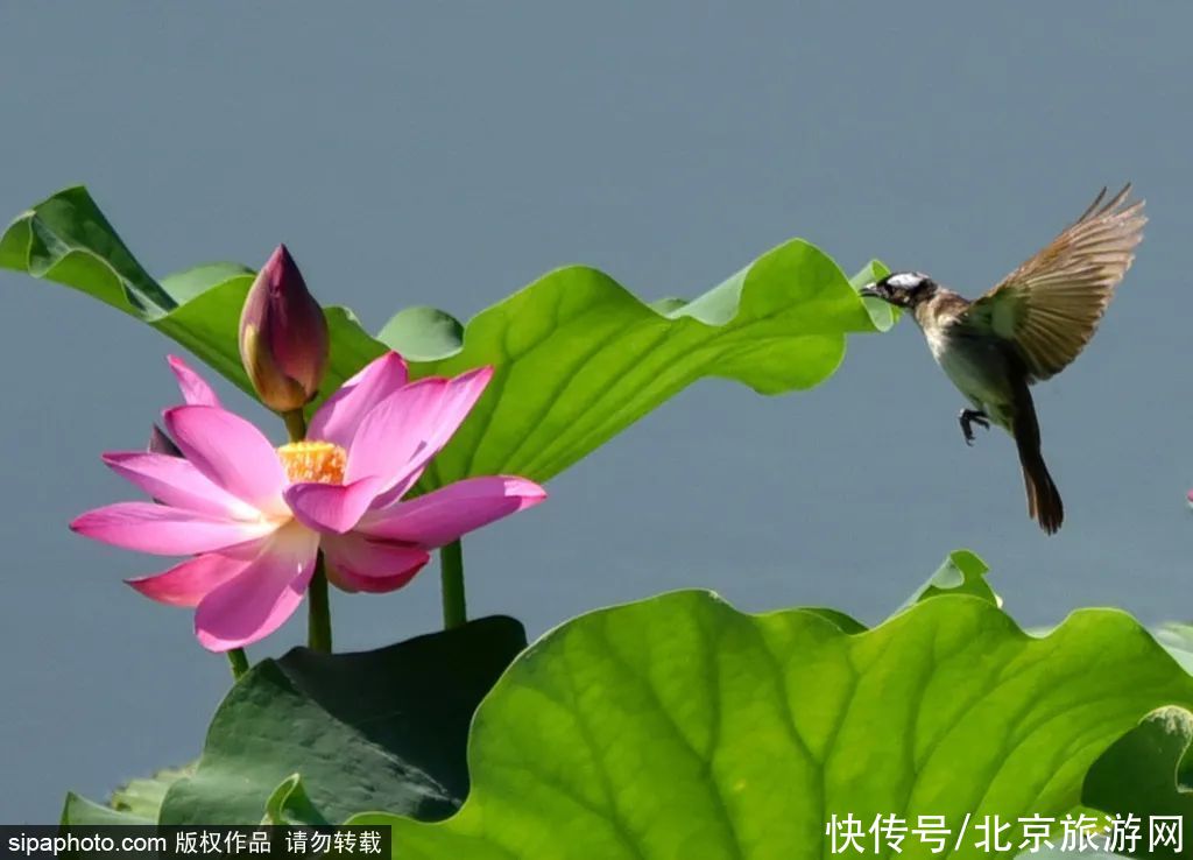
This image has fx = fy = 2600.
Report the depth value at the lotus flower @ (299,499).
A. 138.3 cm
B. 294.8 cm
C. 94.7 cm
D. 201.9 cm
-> A
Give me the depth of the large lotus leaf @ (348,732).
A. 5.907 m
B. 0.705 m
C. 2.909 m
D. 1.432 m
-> D
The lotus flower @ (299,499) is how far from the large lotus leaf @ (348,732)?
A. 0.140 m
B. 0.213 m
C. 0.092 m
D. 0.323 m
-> A
